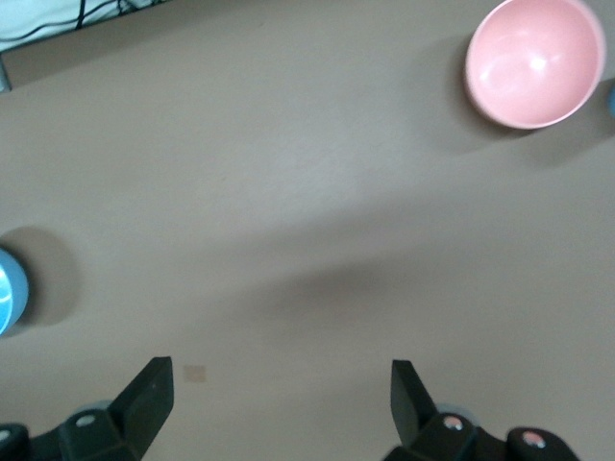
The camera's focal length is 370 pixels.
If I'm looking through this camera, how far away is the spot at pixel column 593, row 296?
458 millimetres.
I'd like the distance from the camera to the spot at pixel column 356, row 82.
446 millimetres.
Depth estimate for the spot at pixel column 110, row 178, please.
475 millimetres.
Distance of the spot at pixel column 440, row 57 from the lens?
437 millimetres.
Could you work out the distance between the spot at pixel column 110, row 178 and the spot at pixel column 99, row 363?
252 millimetres.
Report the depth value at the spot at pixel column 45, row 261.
491 millimetres.
